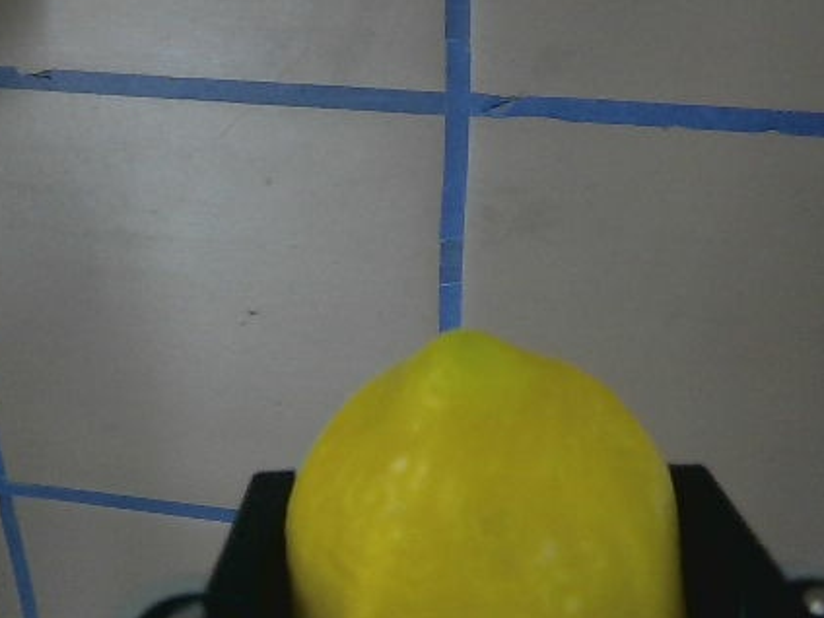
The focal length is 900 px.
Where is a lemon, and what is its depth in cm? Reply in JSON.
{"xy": [480, 502], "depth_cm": 11.3}
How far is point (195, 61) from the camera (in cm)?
37.2
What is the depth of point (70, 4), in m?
0.37
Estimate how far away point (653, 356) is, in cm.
39.7
